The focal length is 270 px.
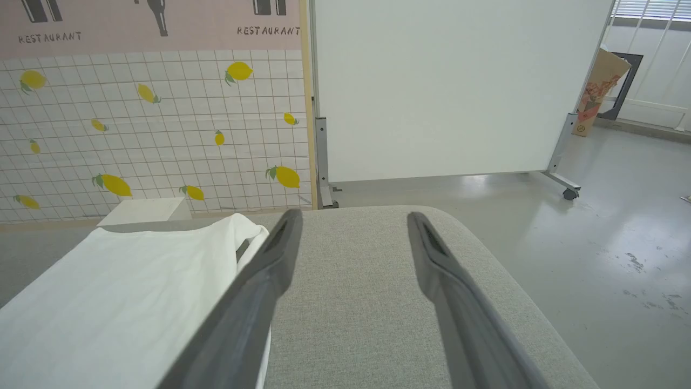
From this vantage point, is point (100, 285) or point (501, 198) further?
point (501, 198)

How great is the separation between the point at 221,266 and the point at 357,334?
0.594ft

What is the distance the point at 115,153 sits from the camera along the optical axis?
33.77 inches

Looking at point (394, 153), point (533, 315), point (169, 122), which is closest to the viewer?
point (533, 315)

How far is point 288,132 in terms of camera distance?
2.929 ft

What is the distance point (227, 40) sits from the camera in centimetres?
73.9

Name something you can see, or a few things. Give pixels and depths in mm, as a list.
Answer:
- garment [135,286]: 327 mm

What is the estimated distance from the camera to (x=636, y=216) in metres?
1.07

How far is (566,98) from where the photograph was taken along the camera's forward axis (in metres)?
1.15

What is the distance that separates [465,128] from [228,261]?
112.9cm

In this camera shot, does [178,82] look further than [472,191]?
No

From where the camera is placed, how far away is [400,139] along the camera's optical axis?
45.01 inches

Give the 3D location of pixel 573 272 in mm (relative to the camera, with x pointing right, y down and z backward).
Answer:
(736, 250, -830)

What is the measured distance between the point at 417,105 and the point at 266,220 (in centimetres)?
84.5

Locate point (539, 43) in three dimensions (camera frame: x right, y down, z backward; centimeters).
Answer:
(77.2, -59.8, -101.7)

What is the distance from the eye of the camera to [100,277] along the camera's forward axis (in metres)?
0.34

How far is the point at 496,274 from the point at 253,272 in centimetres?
40.4

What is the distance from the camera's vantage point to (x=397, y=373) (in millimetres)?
253
